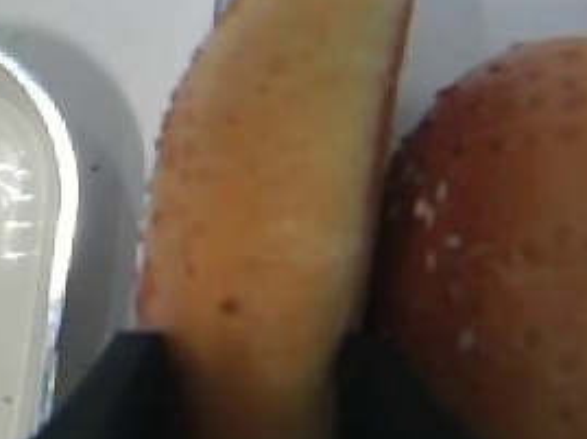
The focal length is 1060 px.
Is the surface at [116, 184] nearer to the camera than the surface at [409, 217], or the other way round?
The surface at [409, 217]
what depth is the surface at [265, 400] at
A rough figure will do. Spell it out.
One hundred seven millimetres
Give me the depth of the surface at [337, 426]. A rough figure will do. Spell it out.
One hundred twelve millimetres
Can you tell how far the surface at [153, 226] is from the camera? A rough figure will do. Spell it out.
One hundred nineteen millimetres
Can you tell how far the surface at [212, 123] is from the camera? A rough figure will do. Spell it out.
One hundred sixteen millimetres
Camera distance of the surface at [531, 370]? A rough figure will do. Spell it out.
One hundred eleven millimetres
